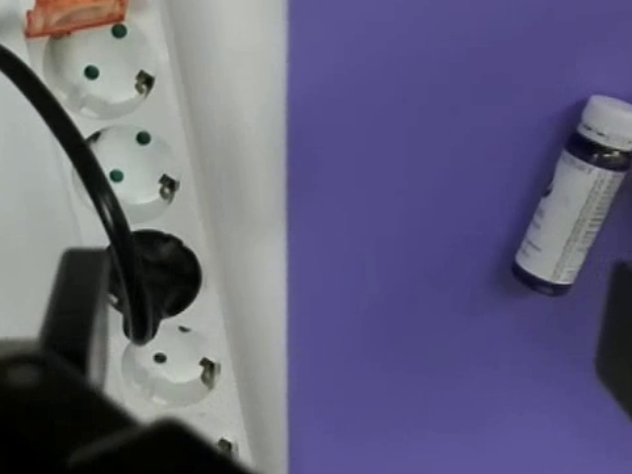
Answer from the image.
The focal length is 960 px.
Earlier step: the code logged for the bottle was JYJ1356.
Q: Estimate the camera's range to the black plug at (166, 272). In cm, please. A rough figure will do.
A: 37 cm
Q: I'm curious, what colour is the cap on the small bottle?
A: The bottle's cap is white.
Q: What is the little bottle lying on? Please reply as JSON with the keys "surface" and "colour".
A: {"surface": "flat, smooth surface", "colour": "purple"}
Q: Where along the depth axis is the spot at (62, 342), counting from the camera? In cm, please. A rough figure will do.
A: 13 cm
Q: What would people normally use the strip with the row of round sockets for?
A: Powering several electrical devices
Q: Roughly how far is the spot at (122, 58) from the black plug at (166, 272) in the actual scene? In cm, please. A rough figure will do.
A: 9 cm
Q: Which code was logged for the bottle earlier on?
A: The code logged for the bottle was JYJ1356.
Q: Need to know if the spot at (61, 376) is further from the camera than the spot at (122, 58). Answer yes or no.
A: no
